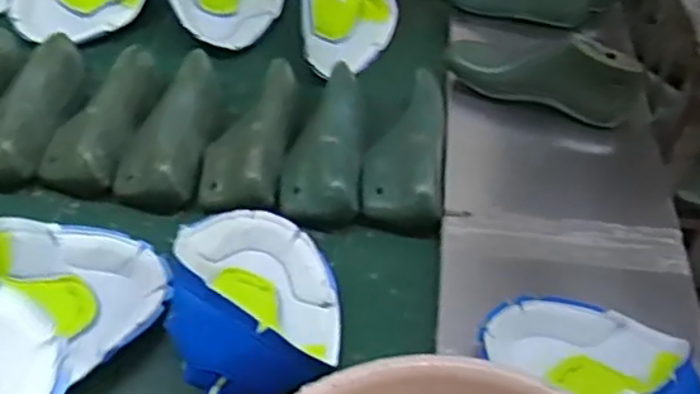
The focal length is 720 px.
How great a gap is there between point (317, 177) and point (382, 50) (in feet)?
1.039

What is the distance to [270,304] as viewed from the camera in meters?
0.687

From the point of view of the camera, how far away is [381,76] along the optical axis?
39.54 inches

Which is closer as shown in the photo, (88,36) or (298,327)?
(298,327)

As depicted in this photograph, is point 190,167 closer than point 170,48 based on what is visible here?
Yes

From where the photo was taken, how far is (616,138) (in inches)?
34.93

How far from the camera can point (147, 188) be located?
2.618 feet

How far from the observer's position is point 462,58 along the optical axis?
0.910 metres

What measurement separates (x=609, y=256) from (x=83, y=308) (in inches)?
20.23

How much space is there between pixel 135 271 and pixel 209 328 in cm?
17.2

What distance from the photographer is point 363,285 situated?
2.440 ft

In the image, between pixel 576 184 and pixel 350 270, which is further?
pixel 576 184

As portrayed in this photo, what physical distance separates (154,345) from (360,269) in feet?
0.728

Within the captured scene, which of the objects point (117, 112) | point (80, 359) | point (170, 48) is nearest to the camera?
point (80, 359)

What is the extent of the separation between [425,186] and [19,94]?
49.3cm

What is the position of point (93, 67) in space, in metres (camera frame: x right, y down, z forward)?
(-0.359, -0.181, 1.016)

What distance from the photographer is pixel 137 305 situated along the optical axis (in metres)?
0.716

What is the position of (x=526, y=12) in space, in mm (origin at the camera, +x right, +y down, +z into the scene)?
(249, -261, 1019)

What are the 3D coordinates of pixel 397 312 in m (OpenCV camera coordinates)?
(0.047, 0.114, 0.716)

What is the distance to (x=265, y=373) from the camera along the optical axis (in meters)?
0.587

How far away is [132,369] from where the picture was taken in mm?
649

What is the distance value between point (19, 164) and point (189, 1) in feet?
1.109

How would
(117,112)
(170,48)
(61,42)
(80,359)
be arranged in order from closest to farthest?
(80,359), (117,112), (61,42), (170,48)
